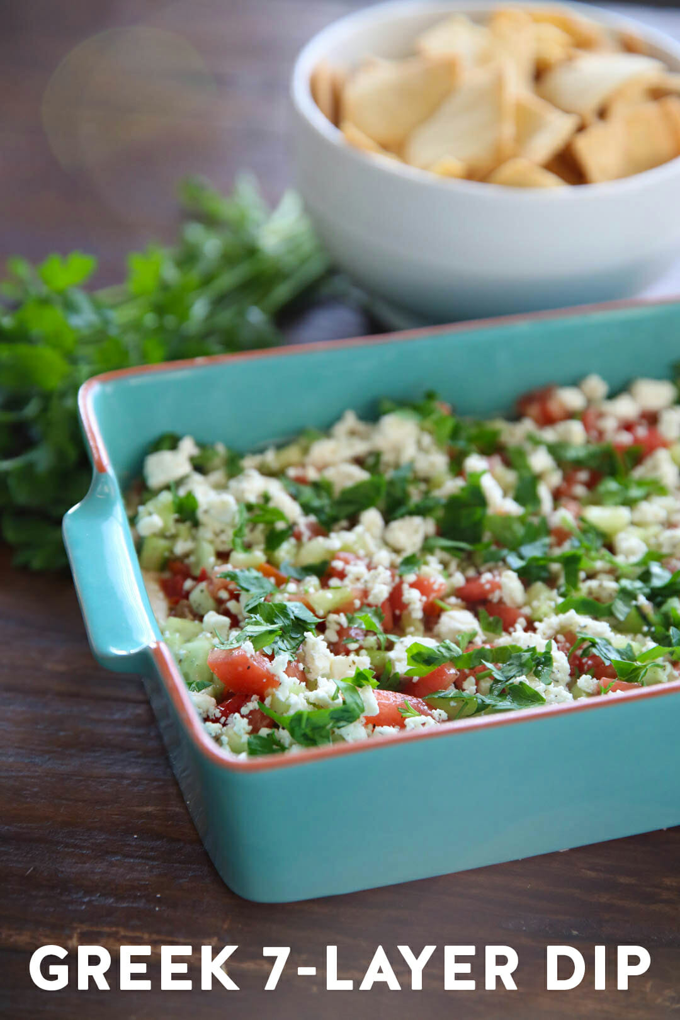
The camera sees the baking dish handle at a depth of 41 cm.
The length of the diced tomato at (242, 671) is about 2 cm.
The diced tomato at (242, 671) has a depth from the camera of 41 cm.
